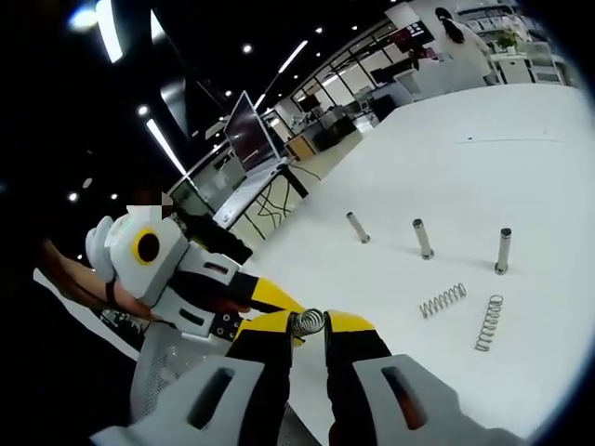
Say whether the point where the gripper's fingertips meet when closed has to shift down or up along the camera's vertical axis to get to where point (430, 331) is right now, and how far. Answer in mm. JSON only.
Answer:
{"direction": "down", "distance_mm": 41}

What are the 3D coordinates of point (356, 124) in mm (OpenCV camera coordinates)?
(1364, -2752, 4623)

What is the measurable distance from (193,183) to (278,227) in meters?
5.637

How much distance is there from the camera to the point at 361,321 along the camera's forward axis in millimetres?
91

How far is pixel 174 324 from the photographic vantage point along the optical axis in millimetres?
120

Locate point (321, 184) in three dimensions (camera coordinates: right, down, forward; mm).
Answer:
(54, -145, 658)

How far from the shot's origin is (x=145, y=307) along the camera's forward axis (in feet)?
0.414

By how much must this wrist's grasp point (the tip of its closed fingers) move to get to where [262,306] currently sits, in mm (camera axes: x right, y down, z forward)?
(-37, 0, 17)

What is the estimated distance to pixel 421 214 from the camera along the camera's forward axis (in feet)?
0.884

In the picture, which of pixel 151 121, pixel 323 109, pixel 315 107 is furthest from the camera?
pixel 323 109

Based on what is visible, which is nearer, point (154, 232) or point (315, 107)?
point (154, 232)

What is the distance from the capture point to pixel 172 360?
18.2 cm

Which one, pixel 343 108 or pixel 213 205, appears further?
pixel 213 205

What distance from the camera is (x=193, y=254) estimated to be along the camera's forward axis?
16.3 centimetres

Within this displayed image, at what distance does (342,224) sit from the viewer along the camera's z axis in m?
0.397

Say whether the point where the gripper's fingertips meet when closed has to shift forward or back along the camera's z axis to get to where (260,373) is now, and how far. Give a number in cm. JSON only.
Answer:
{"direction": "back", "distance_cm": 7.5}

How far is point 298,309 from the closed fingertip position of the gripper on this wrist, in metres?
0.015

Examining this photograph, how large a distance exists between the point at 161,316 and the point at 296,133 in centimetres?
573.7

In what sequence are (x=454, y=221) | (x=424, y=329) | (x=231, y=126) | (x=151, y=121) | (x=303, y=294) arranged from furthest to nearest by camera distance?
1. (x=151, y=121)
2. (x=231, y=126)
3. (x=303, y=294)
4. (x=454, y=221)
5. (x=424, y=329)

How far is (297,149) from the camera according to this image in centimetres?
507.2

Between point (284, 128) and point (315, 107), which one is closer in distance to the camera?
point (315, 107)

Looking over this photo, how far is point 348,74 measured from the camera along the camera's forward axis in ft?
14.331

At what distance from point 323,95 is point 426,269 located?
615.3 cm

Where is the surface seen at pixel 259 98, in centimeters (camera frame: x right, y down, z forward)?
(-135.2, -381.0, 484.9)

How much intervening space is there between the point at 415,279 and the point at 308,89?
20.771 ft

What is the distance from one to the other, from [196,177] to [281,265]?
5847 mm

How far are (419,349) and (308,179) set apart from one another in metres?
3.655
